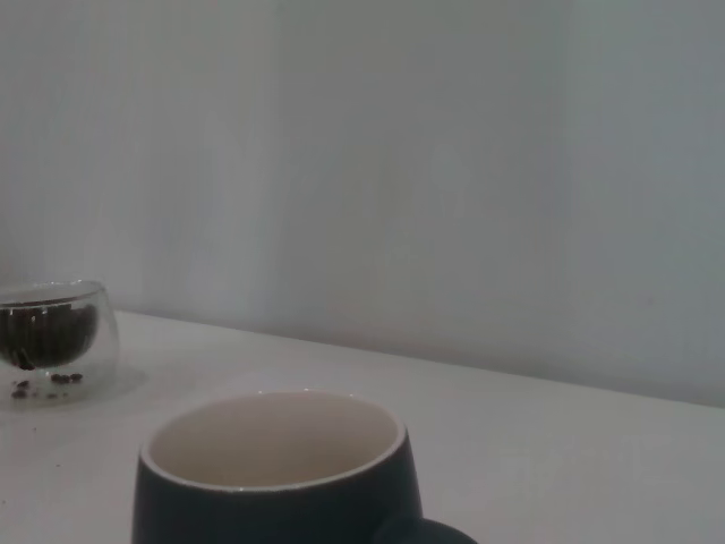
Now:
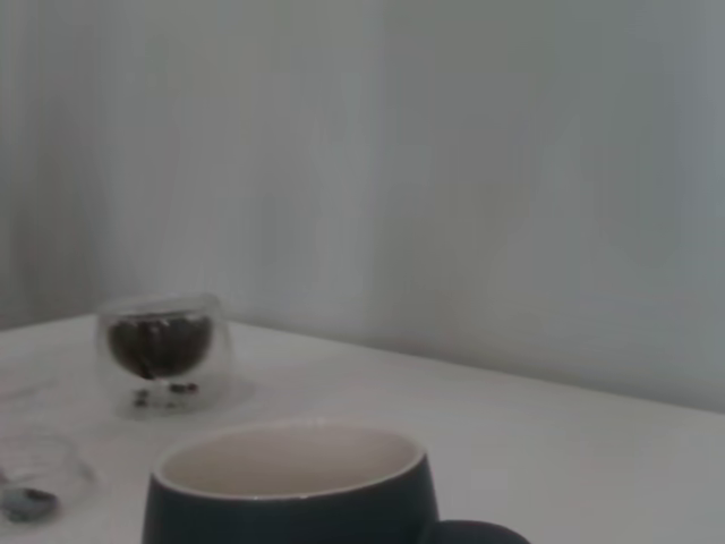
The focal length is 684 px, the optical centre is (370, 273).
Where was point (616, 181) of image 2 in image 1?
[496, 171]
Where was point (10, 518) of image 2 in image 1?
out of view
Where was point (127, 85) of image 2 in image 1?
[9, 65]
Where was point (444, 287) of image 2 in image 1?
[339, 273]
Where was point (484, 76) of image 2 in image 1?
[373, 66]
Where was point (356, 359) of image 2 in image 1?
[251, 346]
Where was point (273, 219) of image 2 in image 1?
[167, 205]
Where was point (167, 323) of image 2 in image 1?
[46, 312]
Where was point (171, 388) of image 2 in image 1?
[52, 378]
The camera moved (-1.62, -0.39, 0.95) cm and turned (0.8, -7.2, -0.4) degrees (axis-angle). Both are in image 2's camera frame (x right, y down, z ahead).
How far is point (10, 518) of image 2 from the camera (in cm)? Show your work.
In image 1: out of view, so can't triangulate
Depth ≈ 34.2 cm
